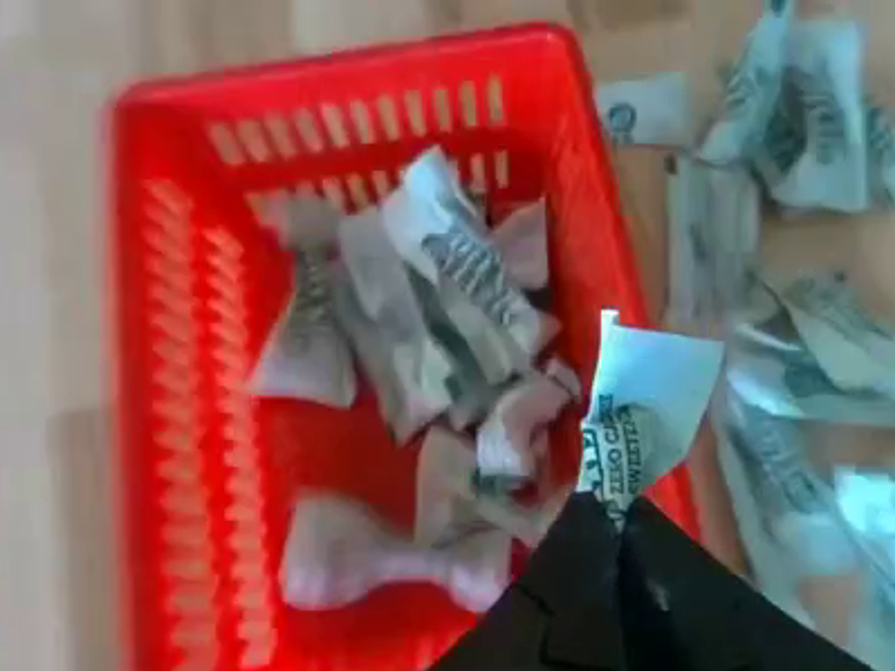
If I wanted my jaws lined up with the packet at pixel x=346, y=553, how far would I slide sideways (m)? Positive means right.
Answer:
-0.06
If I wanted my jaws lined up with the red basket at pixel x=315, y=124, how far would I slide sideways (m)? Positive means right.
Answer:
-0.07
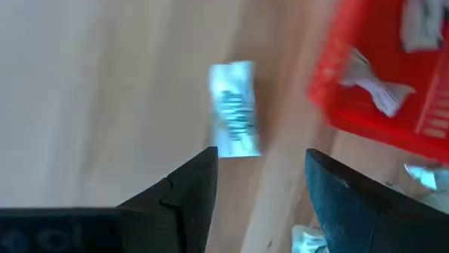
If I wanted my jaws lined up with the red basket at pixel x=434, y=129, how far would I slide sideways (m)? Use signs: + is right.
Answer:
+0.12
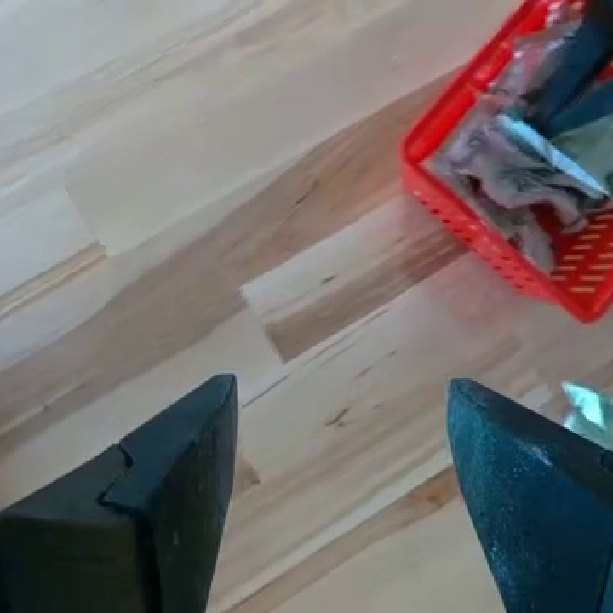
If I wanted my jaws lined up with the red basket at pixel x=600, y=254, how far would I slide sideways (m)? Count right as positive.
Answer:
+0.13
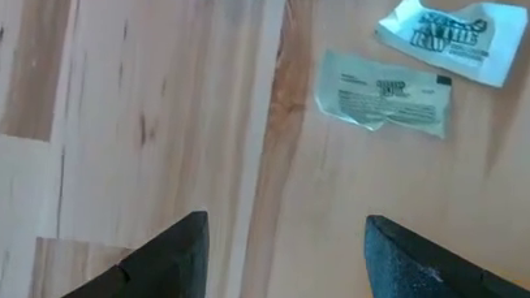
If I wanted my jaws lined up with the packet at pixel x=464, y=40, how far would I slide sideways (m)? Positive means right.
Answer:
+0.08
